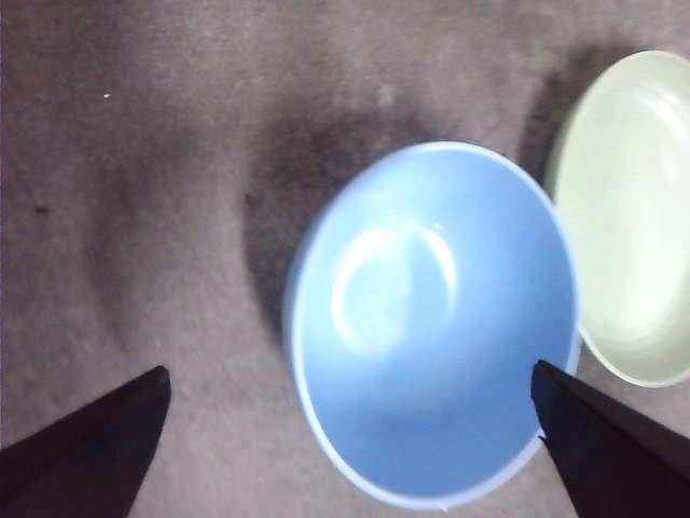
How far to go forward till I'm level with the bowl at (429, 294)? 119 millimetres.
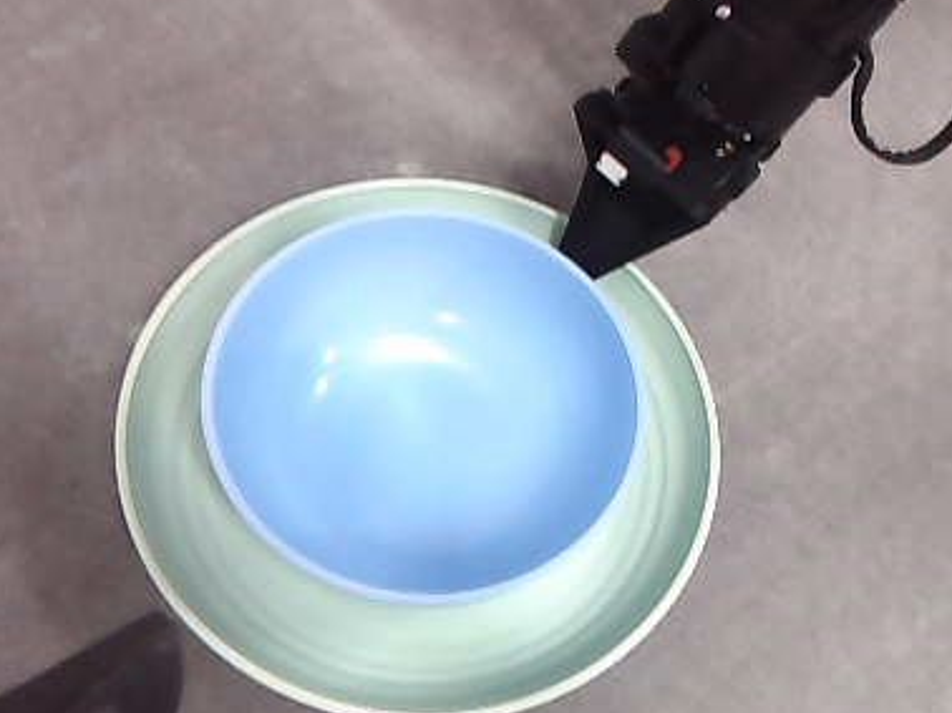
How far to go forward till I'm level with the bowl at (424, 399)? 268 millimetres.
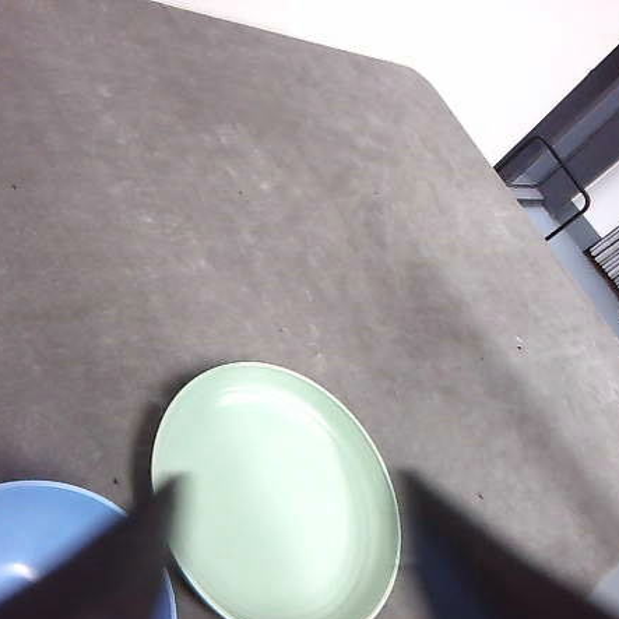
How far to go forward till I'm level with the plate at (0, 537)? 165 millimetres.
